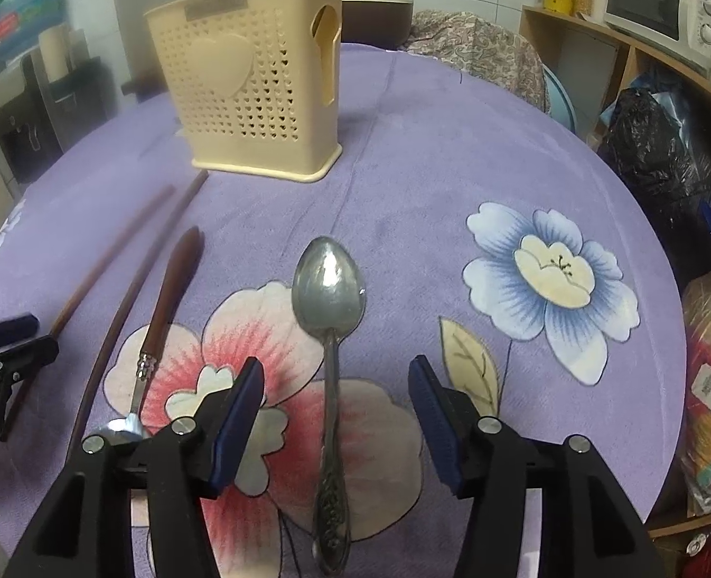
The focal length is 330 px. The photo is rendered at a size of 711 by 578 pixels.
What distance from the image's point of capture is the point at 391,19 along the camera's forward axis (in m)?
0.536

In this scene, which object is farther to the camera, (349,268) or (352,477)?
(349,268)

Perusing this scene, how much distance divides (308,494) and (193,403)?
0.069 m

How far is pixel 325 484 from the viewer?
11.5cm

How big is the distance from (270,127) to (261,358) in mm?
160

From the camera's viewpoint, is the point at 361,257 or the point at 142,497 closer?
the point at 142,497

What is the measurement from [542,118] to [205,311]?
0.456 meters

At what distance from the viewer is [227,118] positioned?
0.683ft

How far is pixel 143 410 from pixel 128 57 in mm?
1077

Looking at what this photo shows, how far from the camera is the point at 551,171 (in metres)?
0.259

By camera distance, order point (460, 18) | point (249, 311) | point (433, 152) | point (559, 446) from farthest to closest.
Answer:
point (460, 18) > point (433, 152) > point (249, 311) > point (559, 446)

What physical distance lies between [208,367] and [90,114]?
1115 millimetres

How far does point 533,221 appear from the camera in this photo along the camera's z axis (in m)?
0.214

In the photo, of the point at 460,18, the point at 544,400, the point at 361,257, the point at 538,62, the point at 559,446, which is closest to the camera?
the point at 559,446

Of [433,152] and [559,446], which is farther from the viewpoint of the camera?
[433,152]

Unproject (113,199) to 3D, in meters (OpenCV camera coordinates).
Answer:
(-0.223, -0.082, 0.231)

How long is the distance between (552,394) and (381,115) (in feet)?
0.990

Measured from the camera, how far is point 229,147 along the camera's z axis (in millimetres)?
231

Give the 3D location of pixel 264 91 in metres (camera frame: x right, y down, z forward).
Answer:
(-0.059, -0.133, 0.183)

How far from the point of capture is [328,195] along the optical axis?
22.5 cm

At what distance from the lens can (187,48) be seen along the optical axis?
15.9cm

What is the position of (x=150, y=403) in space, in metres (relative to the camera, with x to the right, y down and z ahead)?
(-0.101, 0.058, 0.132)

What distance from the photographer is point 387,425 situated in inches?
5.21
